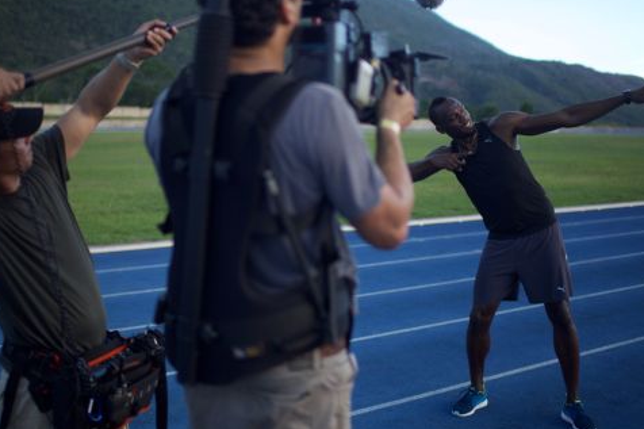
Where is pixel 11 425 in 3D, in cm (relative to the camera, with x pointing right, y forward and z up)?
(-107, 250, -73)

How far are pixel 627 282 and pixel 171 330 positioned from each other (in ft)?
25.5

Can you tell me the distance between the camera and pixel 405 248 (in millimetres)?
10177

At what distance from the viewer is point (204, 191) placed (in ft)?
5.49

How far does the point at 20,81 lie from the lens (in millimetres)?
2341

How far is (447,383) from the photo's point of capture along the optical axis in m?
5.18

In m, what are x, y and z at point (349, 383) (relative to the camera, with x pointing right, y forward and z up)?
(0.07, 1.87, -0.43)

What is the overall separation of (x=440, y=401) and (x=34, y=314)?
121 inches

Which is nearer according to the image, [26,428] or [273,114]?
[273,114]

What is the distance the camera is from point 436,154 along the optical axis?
484 cm

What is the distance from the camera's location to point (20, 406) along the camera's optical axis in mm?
2483

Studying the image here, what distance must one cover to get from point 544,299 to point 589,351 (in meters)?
1.64

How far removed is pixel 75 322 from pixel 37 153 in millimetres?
655

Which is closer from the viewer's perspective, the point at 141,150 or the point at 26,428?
the point at 26,428

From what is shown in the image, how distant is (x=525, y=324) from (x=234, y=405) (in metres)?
5.36

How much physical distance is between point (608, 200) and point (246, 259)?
16.1 m

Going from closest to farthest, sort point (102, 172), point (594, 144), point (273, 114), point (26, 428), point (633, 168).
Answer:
1. point (273, 114)
2. point (26, 428)
3. point (102, 172)
4. point (633, 168)
5. point (594, 144)

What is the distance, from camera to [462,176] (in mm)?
4961

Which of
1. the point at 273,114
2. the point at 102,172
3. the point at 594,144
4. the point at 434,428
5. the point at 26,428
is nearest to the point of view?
the point at 273,114

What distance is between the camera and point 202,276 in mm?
1719

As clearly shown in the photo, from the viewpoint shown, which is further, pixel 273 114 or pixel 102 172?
pixel 102 172

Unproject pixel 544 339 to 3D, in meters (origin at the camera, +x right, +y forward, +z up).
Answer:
(1.88, 6.26, -1.05)

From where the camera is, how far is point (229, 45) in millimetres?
1720
